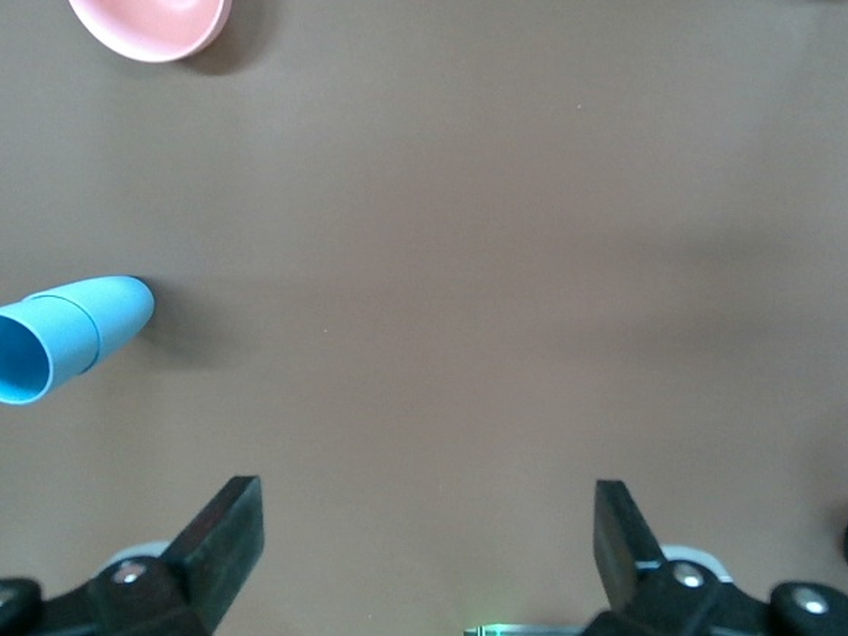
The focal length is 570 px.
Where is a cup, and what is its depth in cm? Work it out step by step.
Pixel: (63, 329)
Opposite edges: (53, 288), (85, 371)
Size in the image = √((85 - 53)² + (371 - 288)²) = 89 px
Actual size ≈ 7.8 cm
Distance = focal length × actual size / size in the image = 570 × 7.8 / 89 = 50.0 cm
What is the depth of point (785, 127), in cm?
52.4
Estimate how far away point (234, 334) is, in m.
0.598
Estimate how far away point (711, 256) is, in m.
0.560
